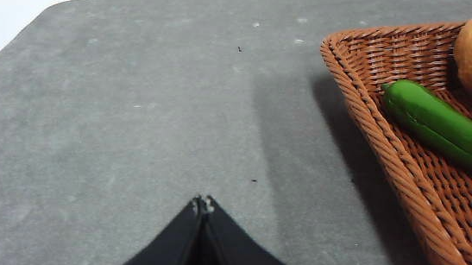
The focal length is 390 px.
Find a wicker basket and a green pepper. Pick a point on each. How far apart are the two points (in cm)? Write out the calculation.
Wicker basket: at (363, 58), depth ≈ 36.4 cm
Green pepper: at (443, 129), depth ≈ 28.0 cm
Offset across the image ≈ 7.0 cm
Depth offset = 36.4 - 28.0 = 8.4 cm
Straight-line distance = sqrt(offset across the image^2 + depth offset^2) = sqrt(7.0^2 + 8.4^2) = 10.9 cm
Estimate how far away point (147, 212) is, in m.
0.286
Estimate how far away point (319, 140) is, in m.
0.336
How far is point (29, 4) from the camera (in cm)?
74.3
